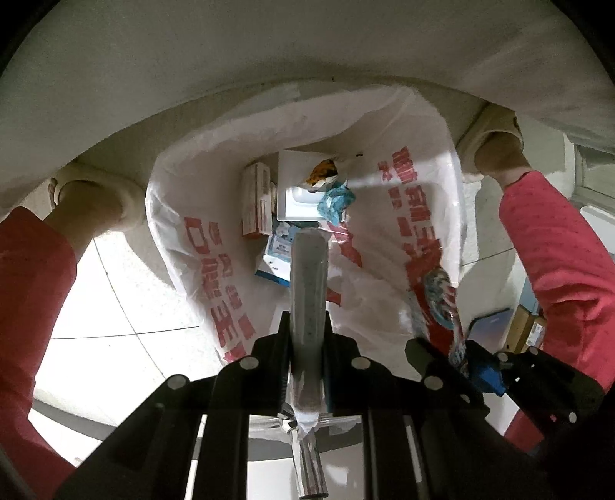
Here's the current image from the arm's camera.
which is nearer, the white plastic bag at pixel (x=215, y=239) or the grey flat wrapper at pixel (x=309, y=285)
Format: JSON
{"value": "grey flat wrapper"}

The spot at (x=220, y=240) is how far from the camera (centimetres)? Roughly is fine. Format: JSON
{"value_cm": 23}

Range to the spot at (x=136, y=139) (centimetres)? Roughly is fine. Format: JSON
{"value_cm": 27}

distance from the white plastic bag at pixel (x=215, y=239) to the blue wrapper at pixel (x=335, y=202) (centimetres)? Roughly is fine. Format: JSON
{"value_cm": 17}

